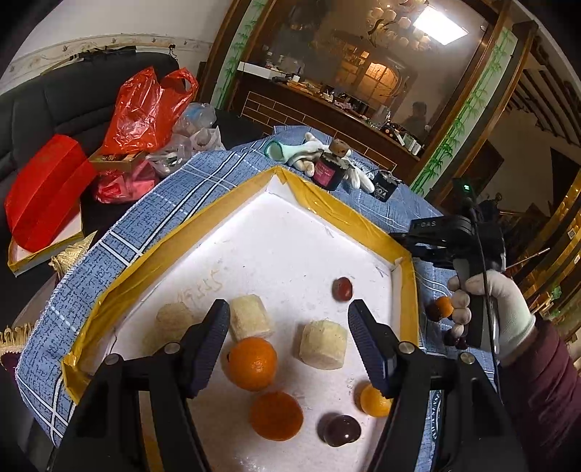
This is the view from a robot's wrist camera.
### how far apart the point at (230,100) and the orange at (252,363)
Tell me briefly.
Around 1465 mm.

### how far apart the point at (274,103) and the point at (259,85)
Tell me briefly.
Around 148 mm.

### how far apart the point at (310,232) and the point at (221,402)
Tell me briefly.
Around 218 mm.

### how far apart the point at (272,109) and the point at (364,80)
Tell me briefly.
Around 598 mm.

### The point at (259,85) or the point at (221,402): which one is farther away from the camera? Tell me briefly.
The point at (259,85), it's more distant.

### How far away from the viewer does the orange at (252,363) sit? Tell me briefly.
I'd say 118 mm.

